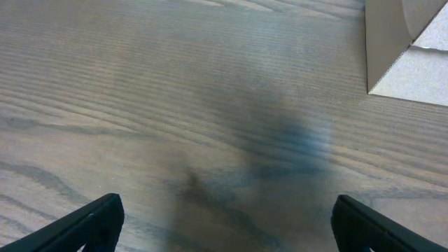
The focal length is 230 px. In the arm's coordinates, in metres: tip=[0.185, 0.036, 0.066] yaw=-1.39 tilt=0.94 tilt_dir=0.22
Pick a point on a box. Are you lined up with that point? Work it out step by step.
Box: at (407, 23)
Going straight down, the gripper lands at: (229, 223)
Error right in the picture ≈ 0.128 m
Error up in the picture ≈ 0.126 m
Picture right, in the arm's axes = (cos(yaw), sin(yaw)) = (cos(-1.39), sin(-1.39)) = (0.180, -0.984)
Picture up, in the arm's axes = (-sin(yaw), cos(yaw)) = (0.984, 0.180)
Move = error right × picture right + error up × picture up = 0.128 × (0.180, -0.984) + 0.126 × (0.984, 0.180) = (0.147, -0.103) m
Target = tip + move = (0.185, 0.036) + (0.147, -0.103) = (0.332, -0.067) m
Length of the move = √(0.147² + (-0.103)²) = 0.179 m
Lined up (within 0.02 m)? 0.179 ≥ 0.02, so no
